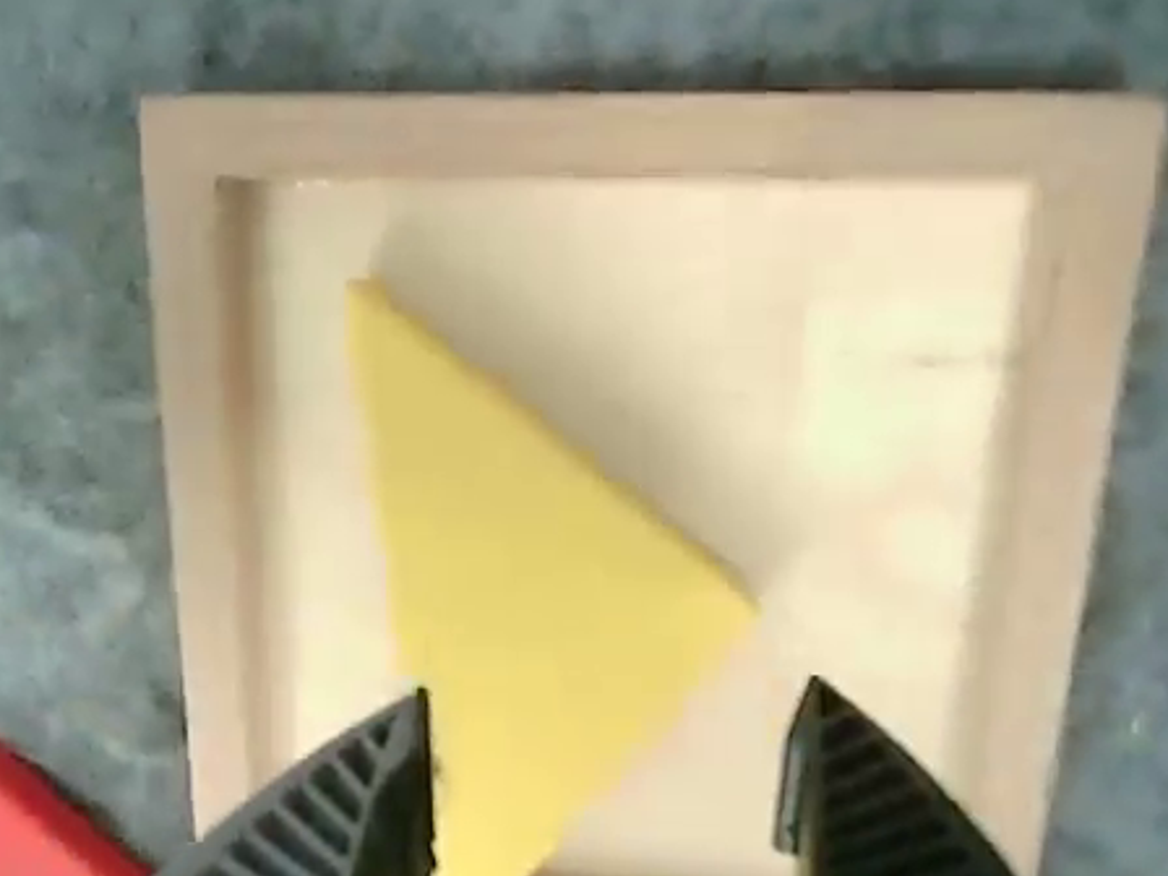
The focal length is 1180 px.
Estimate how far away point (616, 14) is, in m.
0.134
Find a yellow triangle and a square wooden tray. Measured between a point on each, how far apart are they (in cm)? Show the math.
Yellow triangle: at (535, 595), depth ≈ 15.4 cm
Square wooden tray: at (1080, 436), depth ≈ 13.9 cm
Gap across the image ≈ 6.6 cm
Depth gap = 15.4 - 13.9 = 1.5 cm
Distance = √(gap across the image² + depth gap²) = √(6.6² + 1.5²) = 6.8 cm
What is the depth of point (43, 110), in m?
0.149
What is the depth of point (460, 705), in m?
0.161
